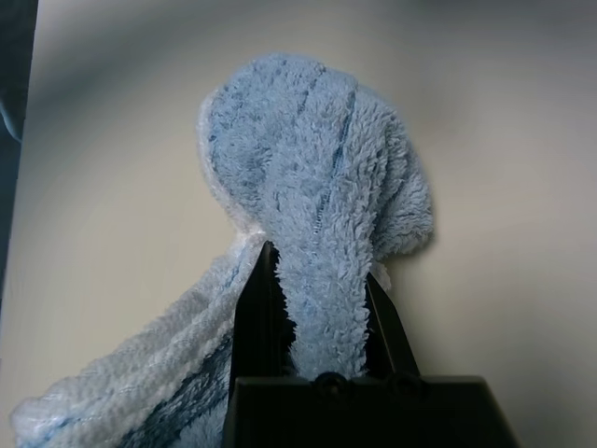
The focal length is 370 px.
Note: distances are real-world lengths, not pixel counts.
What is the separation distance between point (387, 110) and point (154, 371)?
10.8cm

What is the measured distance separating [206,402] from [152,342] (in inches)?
0.94

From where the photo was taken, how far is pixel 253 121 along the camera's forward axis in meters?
0.129

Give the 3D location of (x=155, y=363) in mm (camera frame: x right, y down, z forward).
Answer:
(-39, 40, 103)

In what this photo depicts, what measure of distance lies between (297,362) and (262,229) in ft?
0.159

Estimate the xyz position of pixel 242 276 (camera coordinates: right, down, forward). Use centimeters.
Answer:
(-1.7, 1.7, 12.1)

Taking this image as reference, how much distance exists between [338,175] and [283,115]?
0.032 m

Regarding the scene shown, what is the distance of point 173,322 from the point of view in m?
0.113

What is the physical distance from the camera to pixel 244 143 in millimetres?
128

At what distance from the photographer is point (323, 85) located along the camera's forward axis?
0.416 feet

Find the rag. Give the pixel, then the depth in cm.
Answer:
(312, 187), 11.2 cm

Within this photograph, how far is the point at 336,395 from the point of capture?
0.209 feet

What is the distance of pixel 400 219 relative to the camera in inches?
5.08

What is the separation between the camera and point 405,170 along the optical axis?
0.420 feet

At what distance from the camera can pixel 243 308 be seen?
3.72 inches
